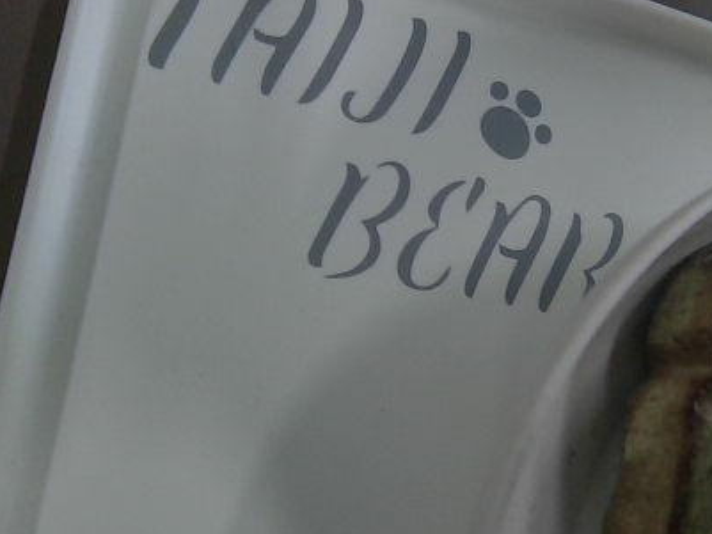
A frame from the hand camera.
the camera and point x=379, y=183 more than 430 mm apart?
nope
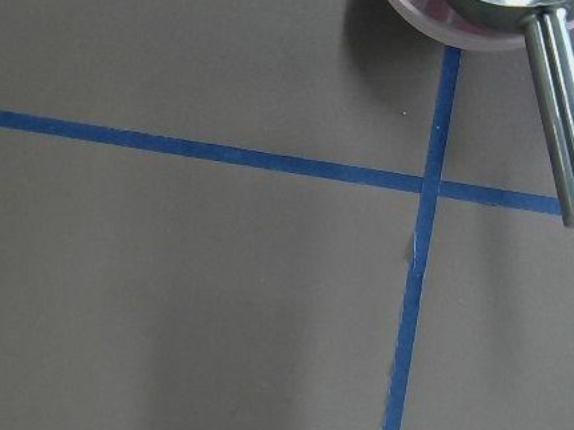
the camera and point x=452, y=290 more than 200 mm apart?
yep
